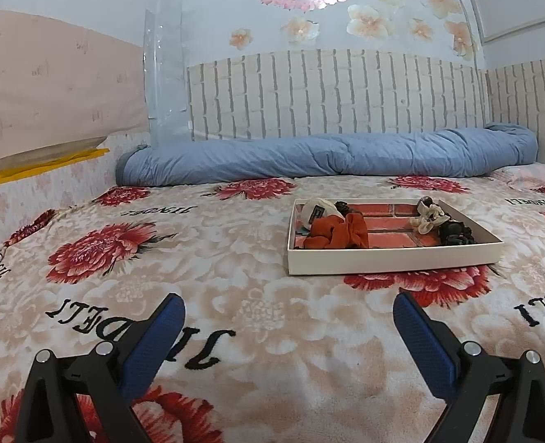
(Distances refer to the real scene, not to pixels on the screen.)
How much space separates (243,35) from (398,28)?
2.889ft

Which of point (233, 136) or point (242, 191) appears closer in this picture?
point (242, 191)

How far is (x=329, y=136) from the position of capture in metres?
1.021

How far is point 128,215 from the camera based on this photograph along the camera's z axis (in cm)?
64.7

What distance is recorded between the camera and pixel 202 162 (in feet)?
3.132

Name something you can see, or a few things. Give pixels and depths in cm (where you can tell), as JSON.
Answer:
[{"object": "padded pink headboard", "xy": [41, 85]}, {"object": "wall", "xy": [329, 98], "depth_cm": 120.9}, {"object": "plush blanket", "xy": [246, 332], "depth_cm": 22.8}]

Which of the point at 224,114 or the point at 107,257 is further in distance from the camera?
the point at 224,114

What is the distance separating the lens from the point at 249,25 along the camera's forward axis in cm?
110.2

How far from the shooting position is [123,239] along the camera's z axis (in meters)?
0.462

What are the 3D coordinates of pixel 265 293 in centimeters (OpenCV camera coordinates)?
(-0.8, 8.3, 28.6)

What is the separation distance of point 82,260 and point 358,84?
4.529 ft

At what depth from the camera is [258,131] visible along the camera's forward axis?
4.314 ft

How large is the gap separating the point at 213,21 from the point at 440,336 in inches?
64.28

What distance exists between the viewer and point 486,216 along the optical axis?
16.55 inches

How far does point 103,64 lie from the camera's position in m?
0.820

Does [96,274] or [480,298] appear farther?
[96,274]

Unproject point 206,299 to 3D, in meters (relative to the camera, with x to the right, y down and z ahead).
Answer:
(-0.077, 0.090, 0.279)

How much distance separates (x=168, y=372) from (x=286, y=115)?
4.273 feet
